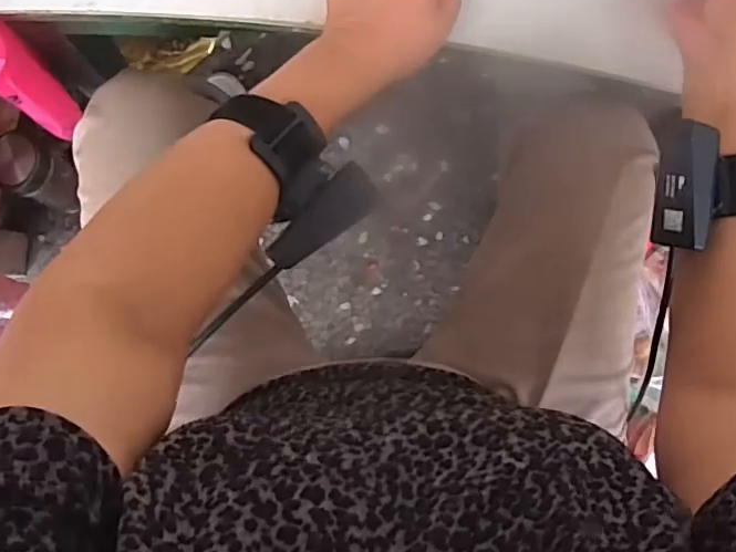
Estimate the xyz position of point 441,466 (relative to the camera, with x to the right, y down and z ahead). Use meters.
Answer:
(0.028, 0.073, 0.252)

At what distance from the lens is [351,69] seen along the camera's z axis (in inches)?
14.37

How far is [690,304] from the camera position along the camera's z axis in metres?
0.358

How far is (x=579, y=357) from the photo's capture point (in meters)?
0.453

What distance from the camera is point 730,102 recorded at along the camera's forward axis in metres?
0.357

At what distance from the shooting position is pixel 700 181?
0.329 meters

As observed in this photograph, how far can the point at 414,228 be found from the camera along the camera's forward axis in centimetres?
90.1

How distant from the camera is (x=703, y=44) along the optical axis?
0.377m

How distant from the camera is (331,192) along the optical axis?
375 mm

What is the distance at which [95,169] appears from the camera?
0.441 meters
